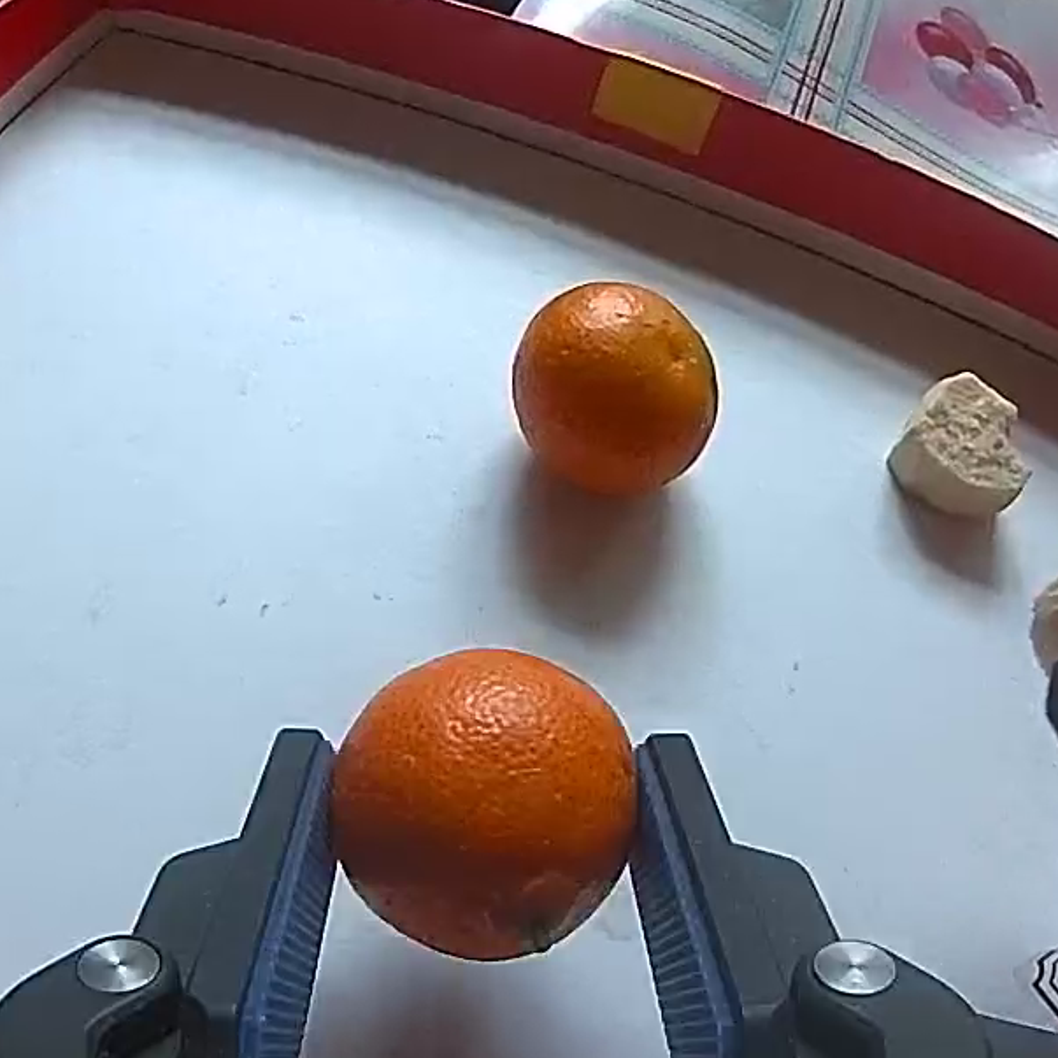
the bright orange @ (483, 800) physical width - 0.03 metres
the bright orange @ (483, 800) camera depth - 0.10 metres
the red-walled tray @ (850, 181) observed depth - 0.21 metres
